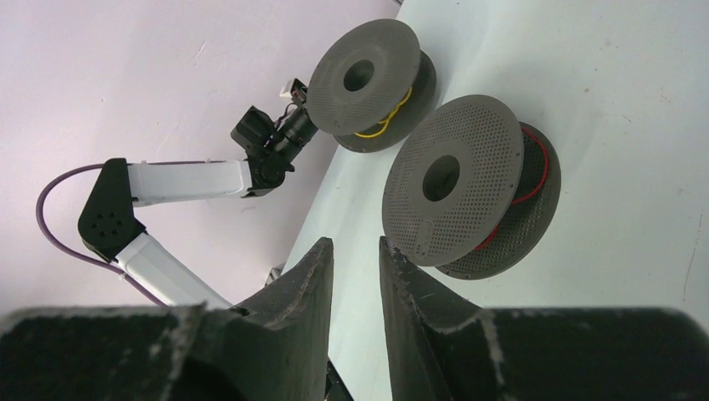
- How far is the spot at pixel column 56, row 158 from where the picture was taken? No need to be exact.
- Roughly 65 centimetres.
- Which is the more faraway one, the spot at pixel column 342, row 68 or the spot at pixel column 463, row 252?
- The spot at pixel column 342, row 68.
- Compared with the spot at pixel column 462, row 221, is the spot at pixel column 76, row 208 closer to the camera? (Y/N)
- N.
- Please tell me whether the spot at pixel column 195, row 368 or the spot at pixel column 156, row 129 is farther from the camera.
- The spot at pixel column 156, row 129.
